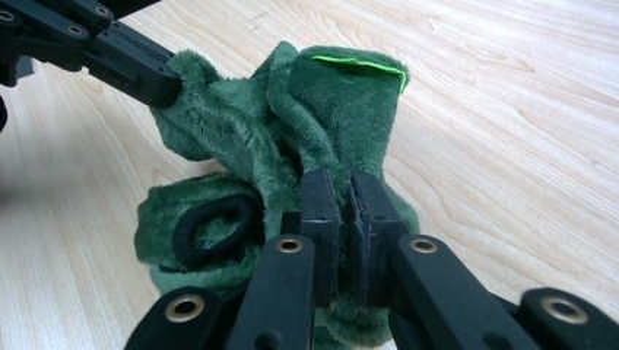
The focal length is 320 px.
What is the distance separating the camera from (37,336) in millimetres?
179

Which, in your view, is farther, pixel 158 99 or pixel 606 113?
pixel 606 113

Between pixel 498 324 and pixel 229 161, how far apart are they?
0.427 ft

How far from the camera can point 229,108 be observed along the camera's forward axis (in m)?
0.145

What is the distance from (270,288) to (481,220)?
0.557ft

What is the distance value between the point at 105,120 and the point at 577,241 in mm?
364

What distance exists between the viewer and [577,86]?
24.2cm

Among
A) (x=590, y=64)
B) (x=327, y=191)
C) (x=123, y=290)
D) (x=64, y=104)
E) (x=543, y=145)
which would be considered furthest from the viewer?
(x=64, y=104)

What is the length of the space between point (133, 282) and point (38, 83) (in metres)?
0.289

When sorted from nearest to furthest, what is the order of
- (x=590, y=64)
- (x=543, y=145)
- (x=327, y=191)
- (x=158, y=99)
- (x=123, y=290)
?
(x=327, y=191) < (x=158, y=99) < (x=123, y=290) < (x=543, y=145) < (x=590, y=64)

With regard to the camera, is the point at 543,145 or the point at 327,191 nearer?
the point at 327,191

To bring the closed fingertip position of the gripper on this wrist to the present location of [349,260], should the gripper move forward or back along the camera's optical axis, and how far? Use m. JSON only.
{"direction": "back", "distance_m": 0.024}

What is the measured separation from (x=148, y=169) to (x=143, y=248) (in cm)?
10.2

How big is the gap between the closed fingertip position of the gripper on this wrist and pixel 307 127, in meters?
0.025

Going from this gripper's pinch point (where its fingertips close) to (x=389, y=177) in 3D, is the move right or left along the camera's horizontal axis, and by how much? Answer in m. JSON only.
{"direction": "right", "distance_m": 0.045}

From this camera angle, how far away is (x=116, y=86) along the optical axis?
15.8cm

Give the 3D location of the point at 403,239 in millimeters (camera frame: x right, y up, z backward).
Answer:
(22, -15, -72)

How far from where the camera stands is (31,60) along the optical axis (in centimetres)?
37.1

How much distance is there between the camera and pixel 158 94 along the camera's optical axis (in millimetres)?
157

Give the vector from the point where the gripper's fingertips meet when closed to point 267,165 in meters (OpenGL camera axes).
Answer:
(-0.025, 0.010, -0.009)

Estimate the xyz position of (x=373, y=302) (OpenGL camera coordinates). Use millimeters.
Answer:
(16, -32, -79)

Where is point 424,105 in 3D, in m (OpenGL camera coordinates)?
(0.091, 0.054, -0.250)

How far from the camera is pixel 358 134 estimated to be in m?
0.114

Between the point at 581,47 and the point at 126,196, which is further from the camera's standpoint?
the point at 581,47

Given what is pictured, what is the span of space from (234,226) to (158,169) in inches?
4.68

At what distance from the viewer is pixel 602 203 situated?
18.5 centimetres

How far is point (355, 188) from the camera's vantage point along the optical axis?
9.5 centimetres
